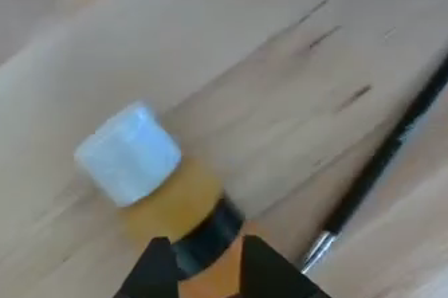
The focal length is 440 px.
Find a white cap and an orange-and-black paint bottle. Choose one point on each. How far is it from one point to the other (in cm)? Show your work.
White cap: at (128, 155), depth ~ 13.9 cm
Orange-and-black paint bottle: at (166, 193), depth ~ 14.2 cm
Gap across the image ~ 1.8 cm
Depth gap = 14.2 - 13.9 = 0.3 cm
Distance = sqrt(gap across the image**2 + depth gap**2) = sqrt(1.8**2 + 0.3**2) = 1.8 cm
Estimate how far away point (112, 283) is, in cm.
16.1
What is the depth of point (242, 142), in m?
0.157
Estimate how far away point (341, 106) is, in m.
0.161
